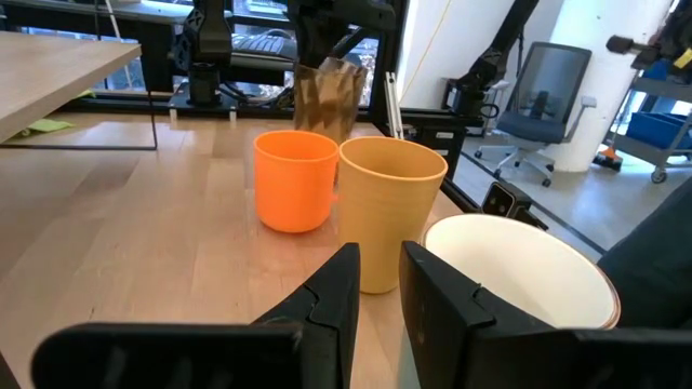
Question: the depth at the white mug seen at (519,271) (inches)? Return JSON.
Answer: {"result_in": 6.8}

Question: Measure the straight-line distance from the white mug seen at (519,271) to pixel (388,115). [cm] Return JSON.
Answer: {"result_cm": 58.0}

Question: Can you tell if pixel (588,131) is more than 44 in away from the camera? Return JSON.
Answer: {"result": true}

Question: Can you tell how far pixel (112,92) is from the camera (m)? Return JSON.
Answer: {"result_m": 0.691}

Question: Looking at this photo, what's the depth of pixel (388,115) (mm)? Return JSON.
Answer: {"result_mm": 715}

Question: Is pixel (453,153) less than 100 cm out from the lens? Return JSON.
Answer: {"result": true}

